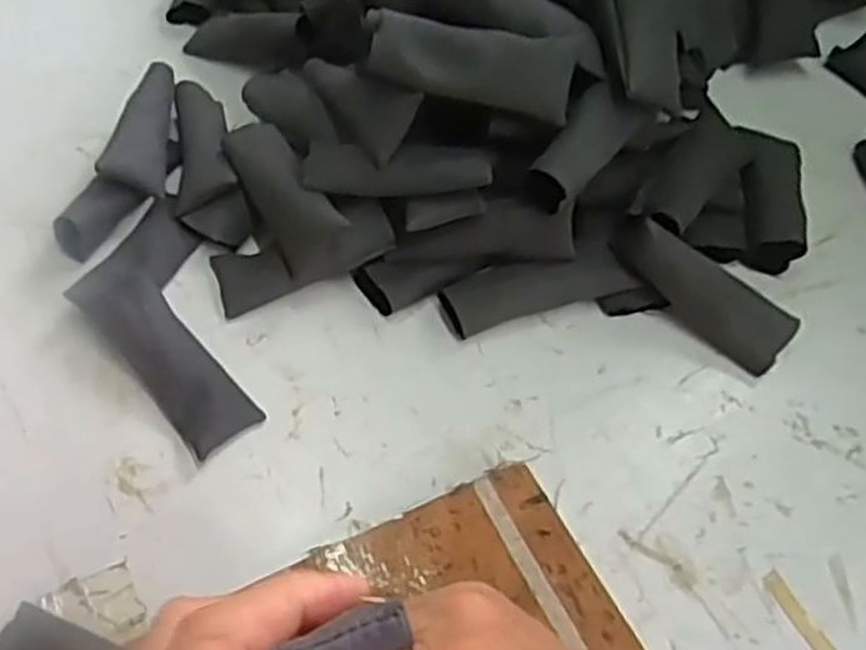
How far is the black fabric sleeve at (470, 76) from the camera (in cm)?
42.9
